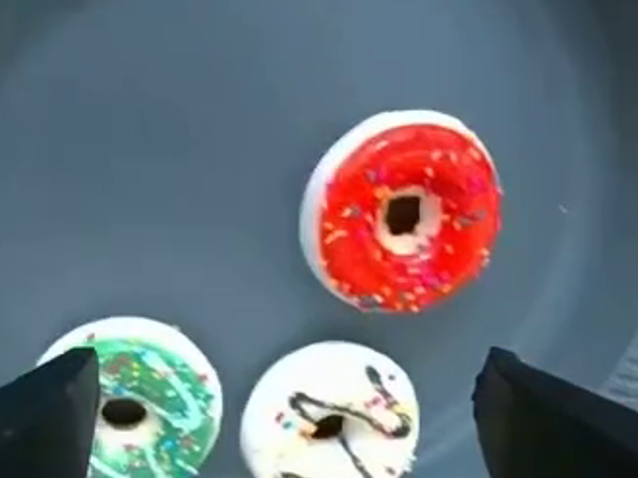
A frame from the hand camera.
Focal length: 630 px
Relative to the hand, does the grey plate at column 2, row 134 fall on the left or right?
left
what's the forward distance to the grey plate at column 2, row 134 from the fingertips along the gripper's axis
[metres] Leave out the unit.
0.044
